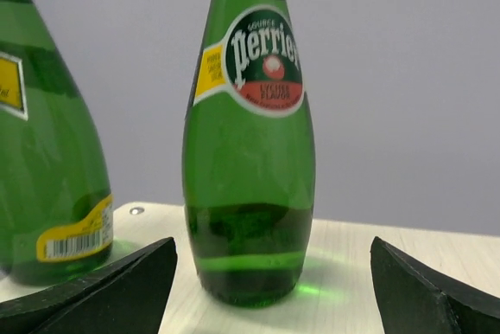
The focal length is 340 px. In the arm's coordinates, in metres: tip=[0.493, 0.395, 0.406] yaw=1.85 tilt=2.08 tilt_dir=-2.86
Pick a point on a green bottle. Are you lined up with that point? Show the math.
Green bottle: at (248, 149)
Where the gripper would land if it went straight down: (272, 326)
Gap right in the image ≈ -0.011 m
Gap up in the image ≈ 0.013 m
Image right, in the arm's axes = (cos(yaw), sin(yaw)) = (cos(1.85), sin(1.85)) = (-0.276, 0.961)
Image up, in the arm's axes = (-sin(yaw), cos(yaw)) = (-0.961, -0.276)
Move = gap right × image right + gap up × image up = -0.011 × (-0.276, 0.961) + 0.013 × (-0.961, -0.276) = (-0.009, -0.014) m
New position = tip + move = (0.493, 0.395) + (-0.009, -0.014) = (0.484, 0.381) m
Length of the move = √((-0.009)² + (-0.014)²) = 0.017 m
Lined up (within 0.02 m)? 0.017 < 0.02, so yes
